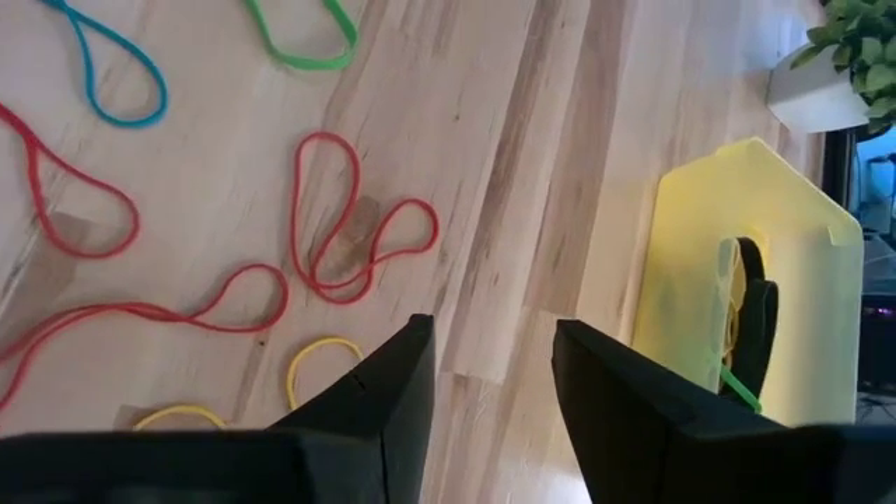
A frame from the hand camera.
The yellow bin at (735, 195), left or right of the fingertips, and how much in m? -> Right by 0.17 meters.
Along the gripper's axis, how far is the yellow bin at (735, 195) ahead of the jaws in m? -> 0.20 meters.
